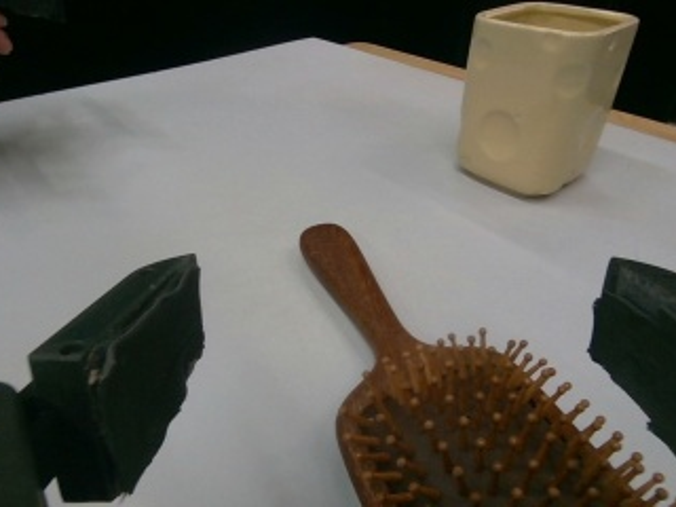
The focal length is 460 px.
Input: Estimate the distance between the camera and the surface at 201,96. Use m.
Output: 0.493 metres.
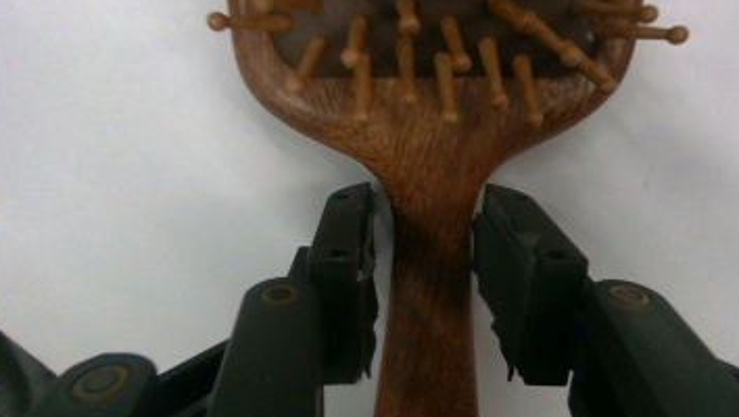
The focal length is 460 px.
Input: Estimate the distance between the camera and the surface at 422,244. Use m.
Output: 0.084 metres.
